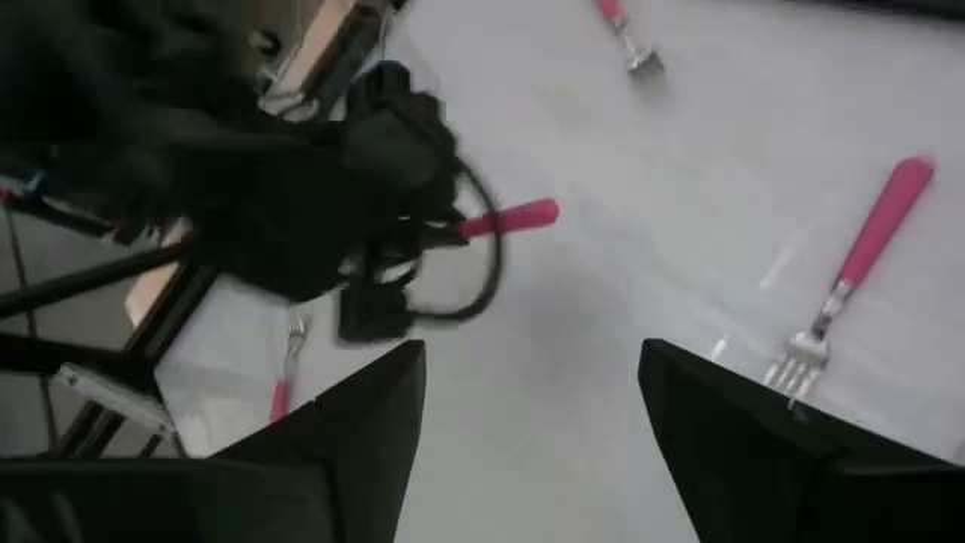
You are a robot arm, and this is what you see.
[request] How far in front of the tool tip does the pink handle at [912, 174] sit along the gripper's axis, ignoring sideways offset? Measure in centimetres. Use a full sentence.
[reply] Along the tool axis, the pink handle at [912, 174] sits beyond the tool tip by 21 centimetres.
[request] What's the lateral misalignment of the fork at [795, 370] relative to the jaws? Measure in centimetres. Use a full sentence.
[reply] The left/right gap between the gripper fingers and the fork at [795, 370] measures 19 centimetres to the right.
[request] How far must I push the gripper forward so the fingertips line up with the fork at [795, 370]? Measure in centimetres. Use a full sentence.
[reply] Along the tool axis, the fork at [795, 370] sits beyond the tool tip by 17 centimetres.
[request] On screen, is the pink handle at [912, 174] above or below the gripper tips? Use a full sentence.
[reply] The pink handle at [912, 174] appears above the gripper tips in the image.
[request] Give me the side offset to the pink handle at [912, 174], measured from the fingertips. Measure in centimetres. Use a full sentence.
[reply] Seen from the wrist camera, the pink handle at [912, 174] is offset from the fingertips by 26 centimetres to the right.
